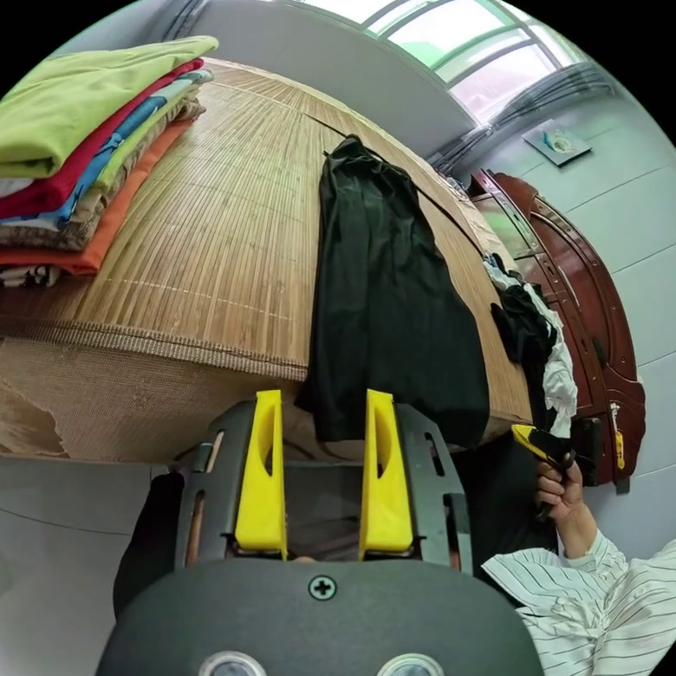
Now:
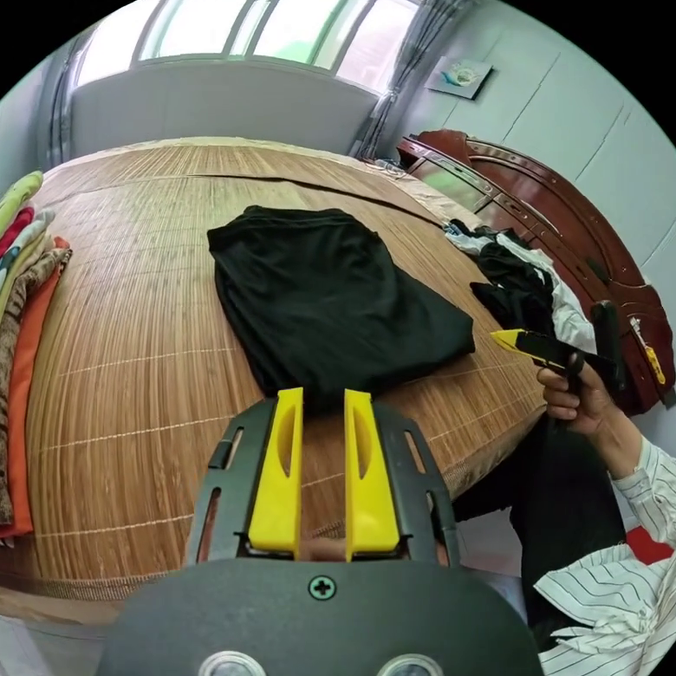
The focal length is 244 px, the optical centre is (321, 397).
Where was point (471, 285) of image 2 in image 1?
[492, 305]
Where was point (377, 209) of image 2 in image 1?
[439, 214]
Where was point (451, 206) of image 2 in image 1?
[497, 244]
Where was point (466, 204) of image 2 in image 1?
[510, 249]
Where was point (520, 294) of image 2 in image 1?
[526, 332]
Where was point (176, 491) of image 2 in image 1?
[274, 300]
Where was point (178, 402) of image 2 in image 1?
[289, 249]
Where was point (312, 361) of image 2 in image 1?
[383, 278]
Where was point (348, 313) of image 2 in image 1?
[409, 266]
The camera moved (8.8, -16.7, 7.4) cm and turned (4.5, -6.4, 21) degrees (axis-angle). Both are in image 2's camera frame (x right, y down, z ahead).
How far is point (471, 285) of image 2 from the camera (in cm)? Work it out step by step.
Match in image 1: (492, 305)
Lens distortion: too large to triangulate
Depth by eye ≈ 70.0 cm
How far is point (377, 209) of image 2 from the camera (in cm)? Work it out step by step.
Match in image 1: (439, 214)
Lens distortion: too large to triangulate
Depth by eye ≈ 85.3 cm
